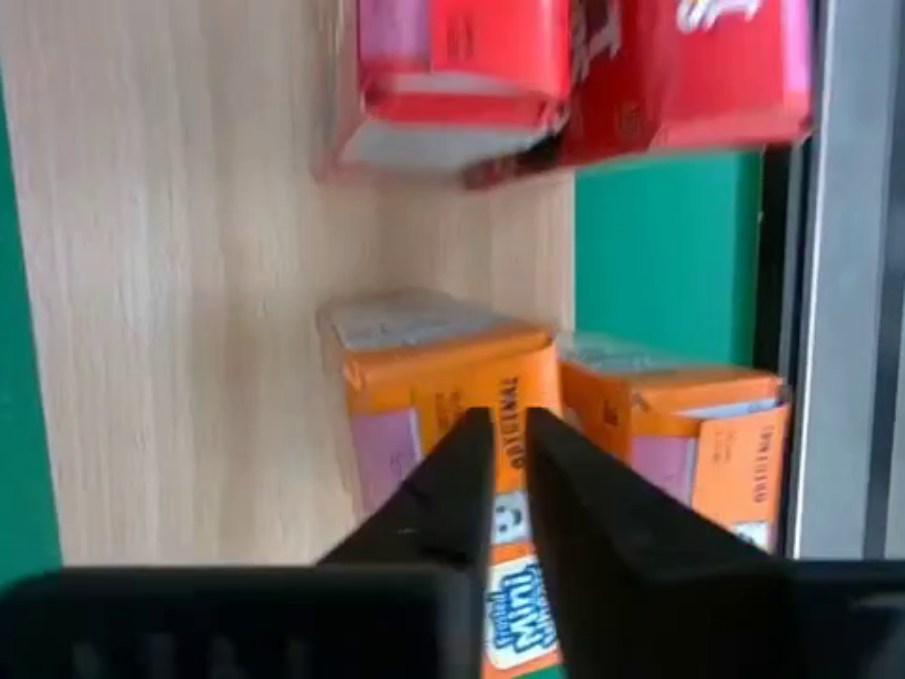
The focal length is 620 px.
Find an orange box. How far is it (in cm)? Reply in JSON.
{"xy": [689, 421], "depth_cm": 12.5}
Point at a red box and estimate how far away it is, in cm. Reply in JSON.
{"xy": [451, 78], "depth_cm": 10.5}
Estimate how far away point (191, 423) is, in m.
0.219
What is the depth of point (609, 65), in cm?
13.1
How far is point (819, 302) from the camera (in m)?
0.332
